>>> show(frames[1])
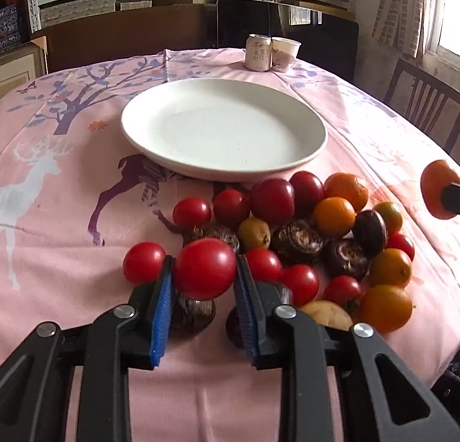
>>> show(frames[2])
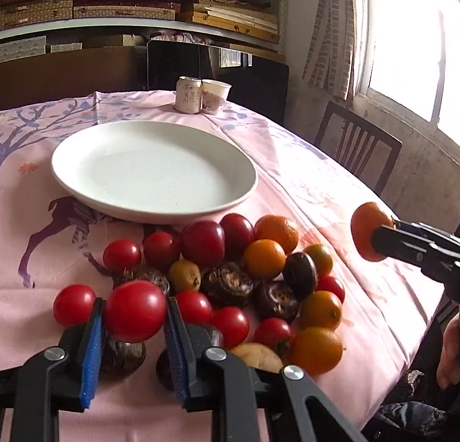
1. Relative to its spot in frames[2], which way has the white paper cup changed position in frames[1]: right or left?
right
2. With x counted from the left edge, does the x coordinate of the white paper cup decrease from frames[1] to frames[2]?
yes
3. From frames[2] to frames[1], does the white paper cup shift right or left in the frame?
right
